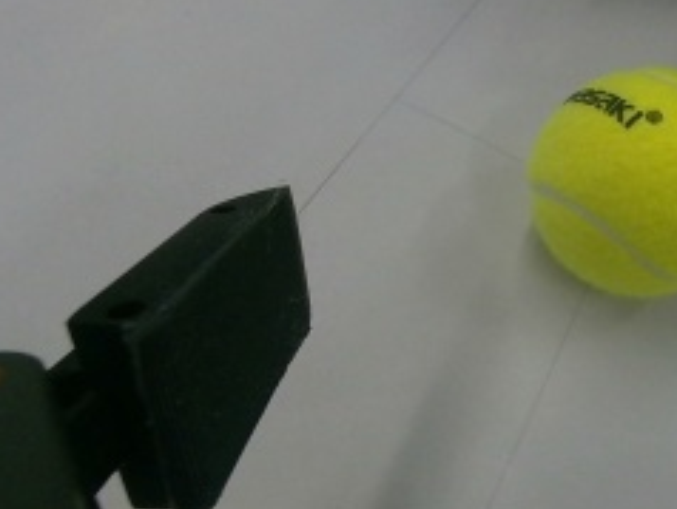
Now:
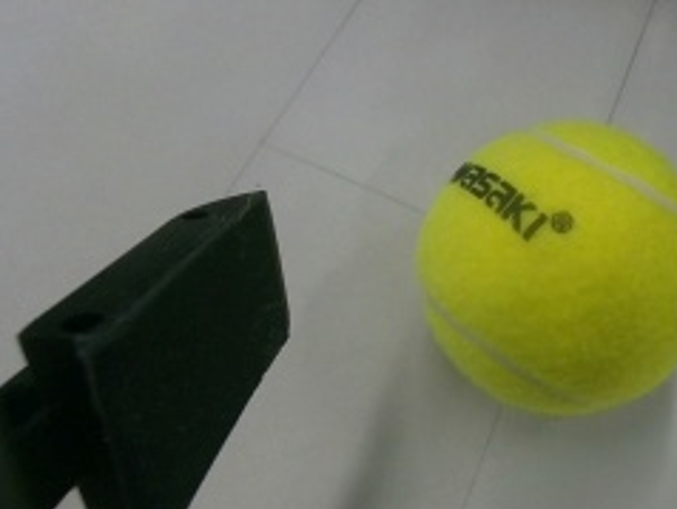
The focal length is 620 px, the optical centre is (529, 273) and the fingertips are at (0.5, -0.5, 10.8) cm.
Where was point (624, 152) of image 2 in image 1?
out of view
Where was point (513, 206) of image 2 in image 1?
[617, 107]
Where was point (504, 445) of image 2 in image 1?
[584, 330]
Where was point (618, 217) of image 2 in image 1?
out of view
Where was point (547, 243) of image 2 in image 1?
[643, 129]
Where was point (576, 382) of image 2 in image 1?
[656, 242]
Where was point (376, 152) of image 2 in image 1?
[484, 113]
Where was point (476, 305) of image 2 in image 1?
[585, 178]
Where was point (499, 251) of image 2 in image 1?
[605, 136]
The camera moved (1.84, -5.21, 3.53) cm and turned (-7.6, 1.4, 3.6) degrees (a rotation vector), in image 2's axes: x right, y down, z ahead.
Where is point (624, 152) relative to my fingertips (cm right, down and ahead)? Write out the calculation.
In image 1: out of view, so can't triangulate
Depth by eye ≈ 12.6 cm
Right of the camera = (x - centre x) × depth / focal length = (624 - 529) × 12.6 / 620 = 1.9 cm
Down from the camera = (y - centre y) × depth / focal length = (152 - 273) × 12.6 / 620 = -2.5 cm
Offset = (right, down, depth) - fingertips = (1.9, -2.5, 12.6) - (0.5, -0.5, 10.8) = (1.4, -2.0, 1.8) cm
Between the fingers? no
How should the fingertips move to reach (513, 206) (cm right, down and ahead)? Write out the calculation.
In image 1: (617, 107)
Lens distortion: small
Corrected for the turn = (617, 107) rotated by (7.6, -1.4, -3.6) degrees = (592, 11)
Disparity in y = 11 - 206 = -195 px
Pixels from centre = 11 - 273 = -262 px
Depth = (focal length × move down - pixels from centre × move ahead) / disparity = (620 × (-5.21) - (-262) × 3.53) / (-195) = (-3230.2 - (-924.86)) / (-195) = -2305.34 / (-195) = 11.8 cm
Right of the camera = (x - centre x) × depth / focal length = (513 - 529) × 11.8 / 620 = -0.3 cm
Down from the camera = (y - centre y) × depth / focal length = (206 - 273) × 11.8 / 620 = -1.3 cm
Offset = (right, down, depth) - fingertips = (-0.3, -1.3, 11.8) - (0.5, -0.5, 10.8) = (-0.8, -0.8, 1.0) cm
Between the fingers? maybe
